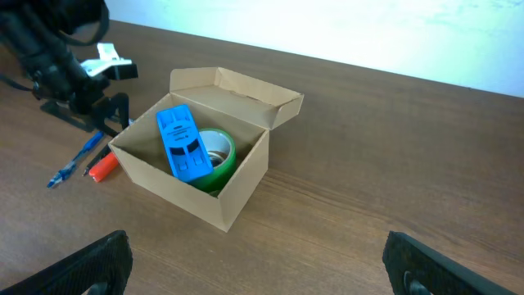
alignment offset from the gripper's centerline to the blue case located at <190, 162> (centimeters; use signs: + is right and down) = (-9.9, 10.4)
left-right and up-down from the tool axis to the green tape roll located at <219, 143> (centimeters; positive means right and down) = (-6.8, 10.5)
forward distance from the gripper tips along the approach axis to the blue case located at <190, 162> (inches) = 10.1
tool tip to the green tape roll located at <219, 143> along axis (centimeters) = 32.4
